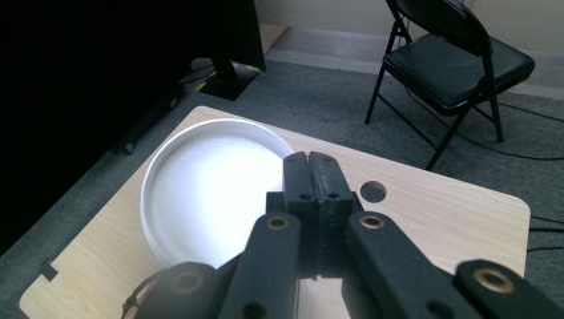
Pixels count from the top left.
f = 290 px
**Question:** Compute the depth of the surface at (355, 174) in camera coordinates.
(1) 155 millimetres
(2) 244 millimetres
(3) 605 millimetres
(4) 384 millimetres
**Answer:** (3)

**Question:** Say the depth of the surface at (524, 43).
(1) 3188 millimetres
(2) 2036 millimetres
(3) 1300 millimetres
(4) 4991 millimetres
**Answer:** (3)

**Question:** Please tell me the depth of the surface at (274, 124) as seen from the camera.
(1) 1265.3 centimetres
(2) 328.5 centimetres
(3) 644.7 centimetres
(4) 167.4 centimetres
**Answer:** (4)

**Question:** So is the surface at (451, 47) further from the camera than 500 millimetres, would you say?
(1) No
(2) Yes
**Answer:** (2)

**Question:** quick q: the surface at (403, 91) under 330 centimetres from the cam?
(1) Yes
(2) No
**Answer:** (1)

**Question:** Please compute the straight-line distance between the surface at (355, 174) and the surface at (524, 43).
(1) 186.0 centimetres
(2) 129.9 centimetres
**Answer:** (2)

